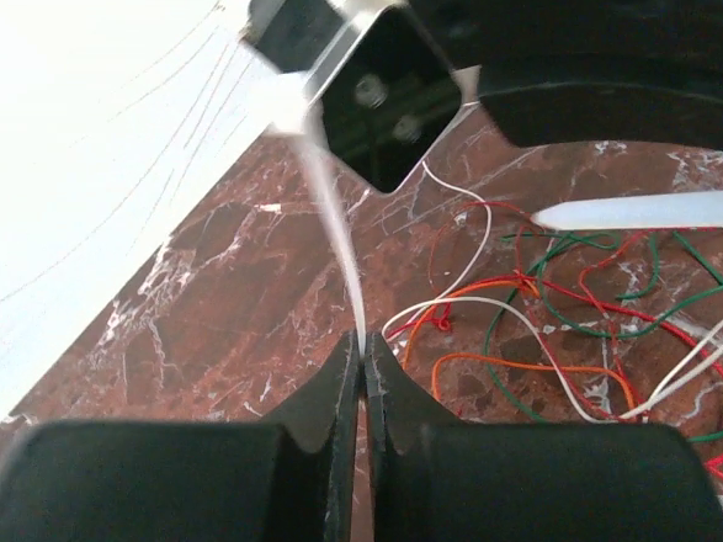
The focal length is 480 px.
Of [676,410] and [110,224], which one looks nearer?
[676,410]

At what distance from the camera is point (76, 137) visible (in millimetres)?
532

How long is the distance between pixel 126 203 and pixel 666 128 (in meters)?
0.60

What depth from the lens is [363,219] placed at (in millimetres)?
410

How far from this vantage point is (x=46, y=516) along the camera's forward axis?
0.099 ft

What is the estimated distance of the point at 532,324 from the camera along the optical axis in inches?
10.53

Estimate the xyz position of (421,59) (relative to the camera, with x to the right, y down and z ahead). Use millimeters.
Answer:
(17, -58, 133)

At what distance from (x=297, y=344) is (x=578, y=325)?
192 mm

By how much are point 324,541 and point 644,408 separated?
0.20m

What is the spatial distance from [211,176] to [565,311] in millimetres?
507

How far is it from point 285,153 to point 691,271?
0.44 m

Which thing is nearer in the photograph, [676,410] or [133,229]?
[676,410]

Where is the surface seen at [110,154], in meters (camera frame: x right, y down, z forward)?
(-0.292, -0.135, 0.560)

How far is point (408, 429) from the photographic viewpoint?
0.07 m

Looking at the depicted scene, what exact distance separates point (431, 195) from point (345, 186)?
0.341ft

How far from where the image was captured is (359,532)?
0.10 metres

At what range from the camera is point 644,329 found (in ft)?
0.77

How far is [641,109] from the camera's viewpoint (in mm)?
88

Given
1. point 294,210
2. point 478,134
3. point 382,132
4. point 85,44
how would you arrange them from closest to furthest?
point 382,132
point 478,134
point 294,210
point 85,44

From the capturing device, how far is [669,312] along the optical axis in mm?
234

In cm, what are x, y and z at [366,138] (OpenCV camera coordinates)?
(0.1, -3.8, 13.9)

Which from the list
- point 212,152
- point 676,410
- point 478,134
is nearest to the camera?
point 676,410
